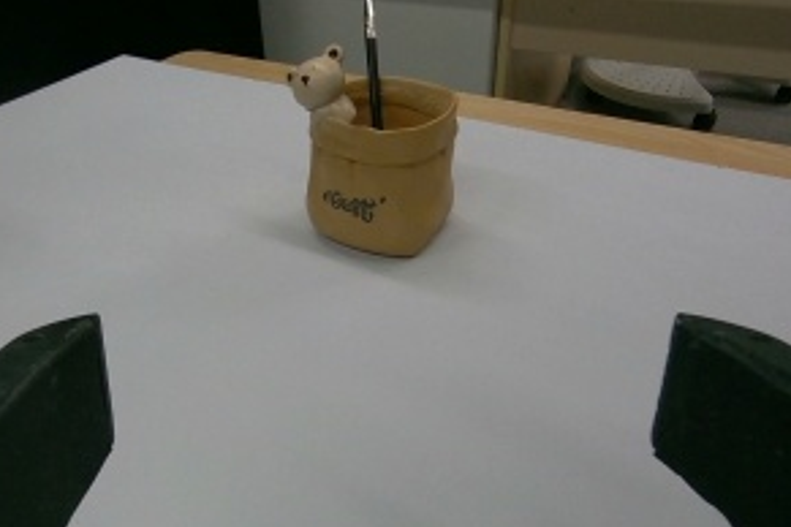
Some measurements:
Q1. What width must the gripper clear to close on the tan pouch-shaped holder at column 379, row 199?
A1. 2.9 inches

Q2. Estimate, in the real 3D scene, the distance from the tan pouch-shaped holder at column 379, row 199 to the thin paintbrush at column 371, row 20.
A2. 4.4 inches

Q3. I want to know how far the thin paintbrush at column 371, row 20 is from the camera.
A3. 13.2 inches

